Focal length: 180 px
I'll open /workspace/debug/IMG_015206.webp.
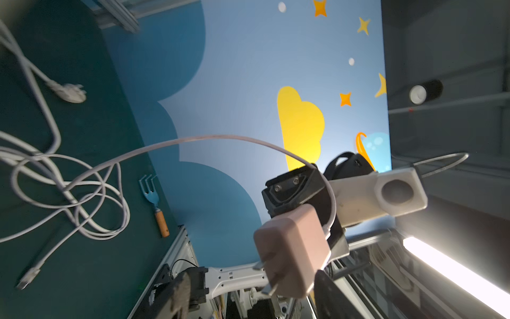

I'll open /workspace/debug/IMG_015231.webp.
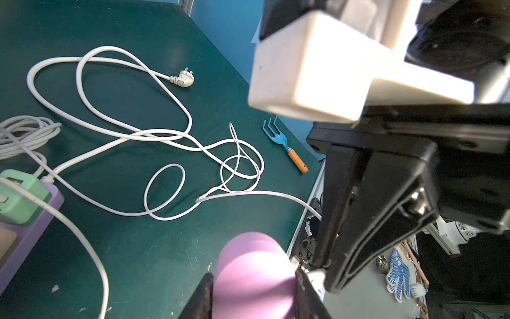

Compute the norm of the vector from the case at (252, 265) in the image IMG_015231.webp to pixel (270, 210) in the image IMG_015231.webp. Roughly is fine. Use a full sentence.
The Euclidean distance from the case at (252, 265) in the image IMG_015231.webp to pixel (270, 210) in the image IMG_015231.webp measures 0.35 meters.
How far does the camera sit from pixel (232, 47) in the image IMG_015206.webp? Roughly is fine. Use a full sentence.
The z-distance from the camera to pixel (232, 47) in the image IMG_015206.webp is 0.61 meters.
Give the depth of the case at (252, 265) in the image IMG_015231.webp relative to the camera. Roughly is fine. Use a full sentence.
The distance between the lens and the case at (252, 265) in the image IMG_015231.webp is 0.08 meters.
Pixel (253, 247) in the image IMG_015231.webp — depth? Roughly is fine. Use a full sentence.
Looking through the camera, pixel (253, 247) in the image IMG_015231.webp is about 0.08 meters away.
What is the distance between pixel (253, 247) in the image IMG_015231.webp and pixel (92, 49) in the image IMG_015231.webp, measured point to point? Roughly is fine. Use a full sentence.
The estimated distance from pixel (92, 49) in the image IMG_015231.webp to pixel (253, 247) in the image IMG_015231.webp is 0.49 meters.
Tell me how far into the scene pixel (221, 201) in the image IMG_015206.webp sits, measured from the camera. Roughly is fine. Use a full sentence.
Relative to the camera, pixel (221, 201) in the image IMG_015206.webp sits at a depth of 0.74 meters.
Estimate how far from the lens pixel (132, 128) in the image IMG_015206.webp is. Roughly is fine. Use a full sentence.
From where the picture was taken, pixel (132, 128) in the image IMG_015206.webp is about 0.55 meters away.
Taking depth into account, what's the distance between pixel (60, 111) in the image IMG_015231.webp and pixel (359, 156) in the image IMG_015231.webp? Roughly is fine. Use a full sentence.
A straight line from pixel (60, 111) in the image IMG_015231.webp to pixel (359, 156) in the image IMG_015231.webp would be 0.40 meters long.
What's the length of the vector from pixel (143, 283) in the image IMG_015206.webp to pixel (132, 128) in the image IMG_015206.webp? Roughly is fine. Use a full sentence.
The estimated distance from pixel (132, 128) in the image IMG_015206.webp to pixel (143, 283) in the image IMG_015206.webp is 0.41 meters.
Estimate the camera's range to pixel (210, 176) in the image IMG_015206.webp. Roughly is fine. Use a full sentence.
The distance between the lens and pixel (210, 176) in the image IMG_015206.webp is 0.71 meters.
